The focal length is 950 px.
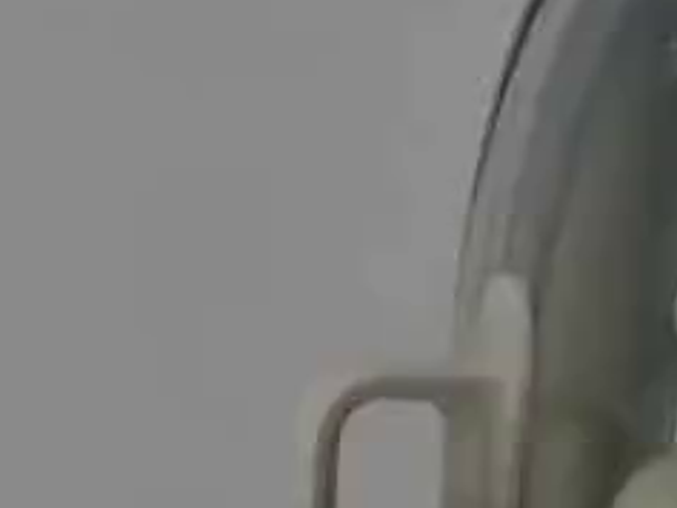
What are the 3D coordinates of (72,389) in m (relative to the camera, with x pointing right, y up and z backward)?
(-0.151, -0.077, -0.521)

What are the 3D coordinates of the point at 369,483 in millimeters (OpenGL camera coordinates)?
(17, -133, -538)

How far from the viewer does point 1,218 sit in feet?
1.70

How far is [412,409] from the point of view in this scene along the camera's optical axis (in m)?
0.54

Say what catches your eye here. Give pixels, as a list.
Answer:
- round glass lid (572,118)

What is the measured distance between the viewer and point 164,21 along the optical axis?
0.52 m

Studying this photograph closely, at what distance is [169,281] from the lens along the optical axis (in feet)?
1.72

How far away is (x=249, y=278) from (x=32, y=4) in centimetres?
19.2

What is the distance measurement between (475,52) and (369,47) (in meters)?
0.06

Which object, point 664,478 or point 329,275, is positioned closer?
point 664,478

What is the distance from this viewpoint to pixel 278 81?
528 millimetres

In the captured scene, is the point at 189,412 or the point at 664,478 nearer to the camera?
the point at 664,478

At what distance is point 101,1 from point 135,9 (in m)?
0.02

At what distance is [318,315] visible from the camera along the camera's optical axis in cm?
53.3

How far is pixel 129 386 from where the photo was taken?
52.4 centimetres

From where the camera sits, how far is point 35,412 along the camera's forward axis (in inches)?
20.46

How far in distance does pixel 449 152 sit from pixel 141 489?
259 mm
